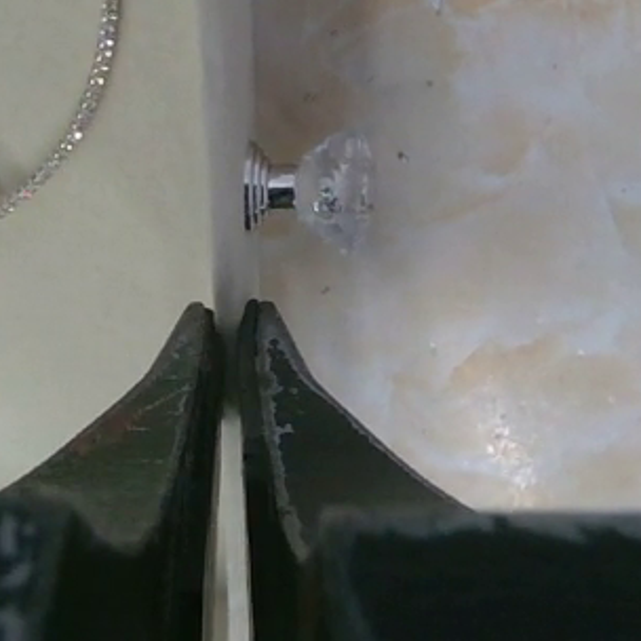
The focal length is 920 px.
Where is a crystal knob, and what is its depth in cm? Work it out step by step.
Pixel: (317, 188)
Edges: (245, 185), (369, 193)
Size in pixels = √((369 − 245)² + (193 − 185)²) = 124 px
Real size ≈ 2.1 cm
Depth = focal length × real size ÷ size in pixels = 920 × 2.1 ÷ 124 = 15.6 cm
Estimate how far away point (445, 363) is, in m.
0.166
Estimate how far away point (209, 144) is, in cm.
14.3
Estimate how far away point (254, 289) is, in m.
0.161
